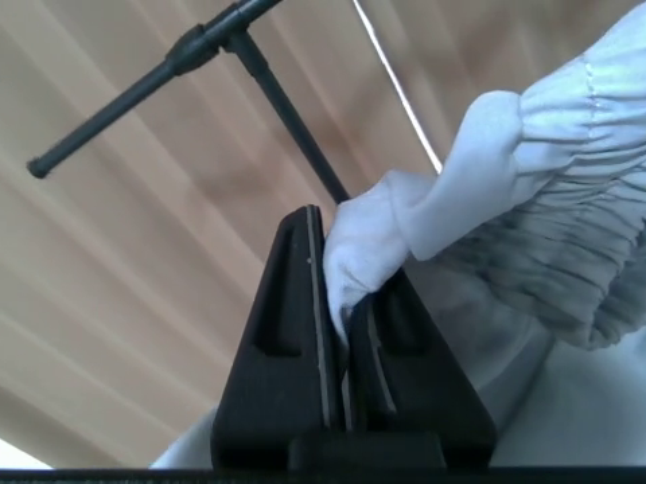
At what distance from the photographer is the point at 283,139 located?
2.324ft

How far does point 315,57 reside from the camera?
64.1 cm

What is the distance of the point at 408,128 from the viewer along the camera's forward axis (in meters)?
0.701

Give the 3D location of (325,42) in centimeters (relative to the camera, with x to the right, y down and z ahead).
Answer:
(0.2, -28.7, 62.8)

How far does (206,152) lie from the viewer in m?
0.702

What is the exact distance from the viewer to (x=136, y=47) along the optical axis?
0.607 m

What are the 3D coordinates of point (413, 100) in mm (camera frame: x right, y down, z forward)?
(136, -216, 674)

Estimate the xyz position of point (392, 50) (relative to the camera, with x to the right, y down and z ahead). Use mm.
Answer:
(98, -275, 633)

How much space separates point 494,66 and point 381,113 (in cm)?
17.6

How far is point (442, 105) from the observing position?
0.683 meters

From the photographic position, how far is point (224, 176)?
0.729 m

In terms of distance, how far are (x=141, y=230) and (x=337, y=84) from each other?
42.9 cm

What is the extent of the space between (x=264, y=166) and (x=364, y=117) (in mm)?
178

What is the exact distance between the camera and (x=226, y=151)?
2.304 ft

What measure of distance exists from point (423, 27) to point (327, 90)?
0.158 m

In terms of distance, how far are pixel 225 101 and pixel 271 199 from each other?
0.181m

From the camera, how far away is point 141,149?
0.687 m

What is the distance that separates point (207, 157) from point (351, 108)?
244 millimetres
